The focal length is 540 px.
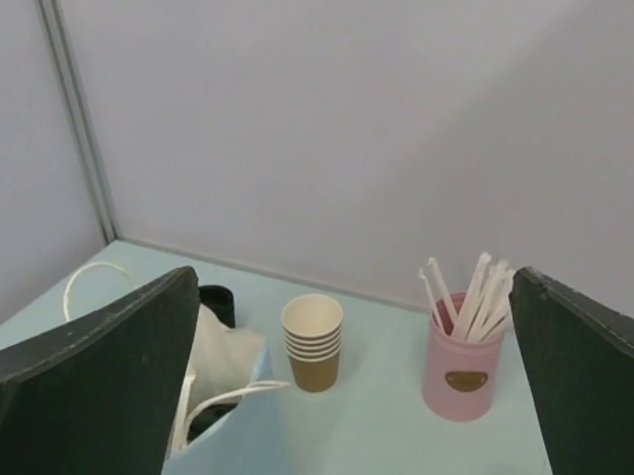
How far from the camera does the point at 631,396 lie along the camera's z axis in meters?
0.082

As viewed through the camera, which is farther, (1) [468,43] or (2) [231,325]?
(2) [231,325]

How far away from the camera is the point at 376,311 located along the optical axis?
0.985 m

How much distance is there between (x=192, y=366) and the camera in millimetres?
651

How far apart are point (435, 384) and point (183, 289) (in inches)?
27.18

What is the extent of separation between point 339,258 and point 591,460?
36.64 inches

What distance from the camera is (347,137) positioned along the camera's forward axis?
885mm

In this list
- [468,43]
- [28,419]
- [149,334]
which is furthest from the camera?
[468,43]

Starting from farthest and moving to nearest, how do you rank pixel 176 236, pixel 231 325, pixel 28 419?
pixel 176 236 → pixel 231 325 → pixel 28 419

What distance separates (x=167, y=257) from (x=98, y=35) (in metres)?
0.449

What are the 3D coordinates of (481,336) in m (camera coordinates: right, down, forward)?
(0.228, 0.137, 0.740)

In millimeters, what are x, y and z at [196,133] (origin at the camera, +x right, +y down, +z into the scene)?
(-220, -193, 1007)

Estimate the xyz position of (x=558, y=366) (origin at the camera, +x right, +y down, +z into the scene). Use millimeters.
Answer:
(52, 28, 113)

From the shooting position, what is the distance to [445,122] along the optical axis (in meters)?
0.802

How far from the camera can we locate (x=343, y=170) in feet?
3.022

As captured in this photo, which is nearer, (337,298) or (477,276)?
(477,276)

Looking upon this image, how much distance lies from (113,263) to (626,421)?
116.9cm

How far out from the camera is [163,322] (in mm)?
126

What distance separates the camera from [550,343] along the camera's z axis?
11.7 centimetres

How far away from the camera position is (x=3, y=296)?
1.044 meters

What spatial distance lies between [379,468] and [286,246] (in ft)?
1.545

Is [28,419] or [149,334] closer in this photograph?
[28,419]

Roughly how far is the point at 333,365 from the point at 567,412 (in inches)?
27.99
